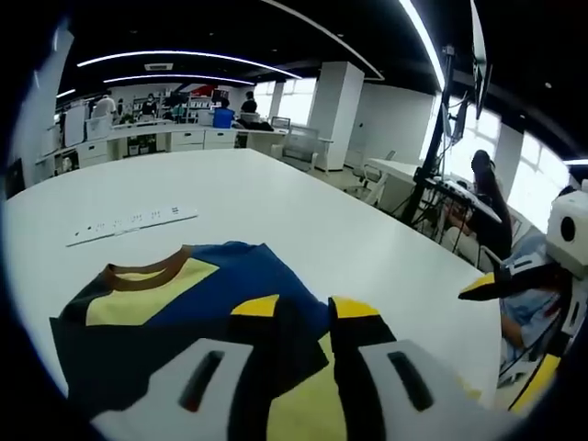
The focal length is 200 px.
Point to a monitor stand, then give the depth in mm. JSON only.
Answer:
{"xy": [436, 134], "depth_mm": 542}

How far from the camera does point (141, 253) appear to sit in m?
0.202

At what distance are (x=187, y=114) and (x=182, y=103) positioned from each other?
0.419m

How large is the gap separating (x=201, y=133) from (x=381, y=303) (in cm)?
226.2

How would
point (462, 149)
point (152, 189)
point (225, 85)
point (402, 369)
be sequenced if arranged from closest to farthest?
point (402, 369), point (152, 189), point (462, 149), point (225, 85)

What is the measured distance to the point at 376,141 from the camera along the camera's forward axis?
4.069m

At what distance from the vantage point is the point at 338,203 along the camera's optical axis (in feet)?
1.625

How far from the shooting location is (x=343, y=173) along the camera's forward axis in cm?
426.9

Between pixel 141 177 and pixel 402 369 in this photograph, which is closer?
pixel 402 369

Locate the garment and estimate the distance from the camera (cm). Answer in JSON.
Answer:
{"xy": [211, 294], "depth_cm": 17.7}

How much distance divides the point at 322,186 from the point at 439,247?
380 millimetres

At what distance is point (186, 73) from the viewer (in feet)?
12.397

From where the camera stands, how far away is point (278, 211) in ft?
1.287

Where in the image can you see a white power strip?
(129, 223)

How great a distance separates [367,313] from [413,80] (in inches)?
188.76

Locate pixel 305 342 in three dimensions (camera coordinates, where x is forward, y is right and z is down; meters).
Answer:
(0.154, 0.003, 0.116)

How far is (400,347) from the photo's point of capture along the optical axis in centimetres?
5.8

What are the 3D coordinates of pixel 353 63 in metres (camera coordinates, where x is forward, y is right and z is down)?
(3.097, 1.089, -3.306)

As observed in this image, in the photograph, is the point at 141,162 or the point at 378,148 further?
the point at 378,148

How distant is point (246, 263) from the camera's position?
0.757 ft
